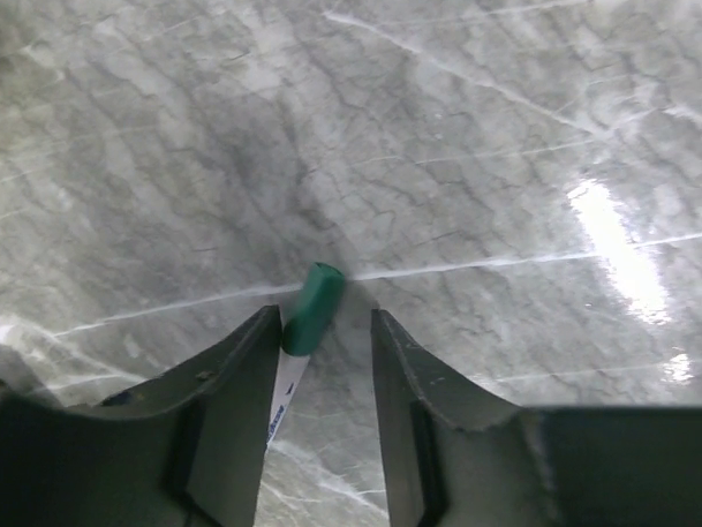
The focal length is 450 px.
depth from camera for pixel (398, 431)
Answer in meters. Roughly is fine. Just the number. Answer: 0.08
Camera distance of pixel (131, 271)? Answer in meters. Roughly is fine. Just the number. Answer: 0.16
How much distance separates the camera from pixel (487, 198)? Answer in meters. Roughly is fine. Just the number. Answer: 0.14
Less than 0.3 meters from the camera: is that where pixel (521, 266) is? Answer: Yes.
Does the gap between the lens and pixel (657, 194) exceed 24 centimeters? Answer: No.
